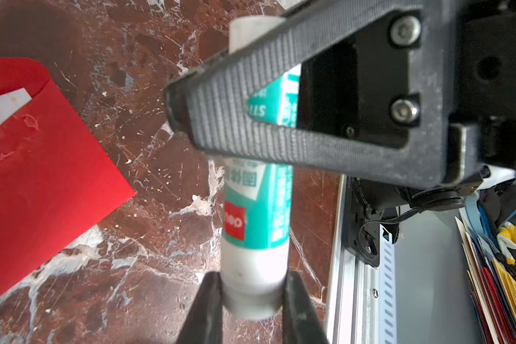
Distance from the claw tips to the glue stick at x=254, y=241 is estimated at 2.7 cm.
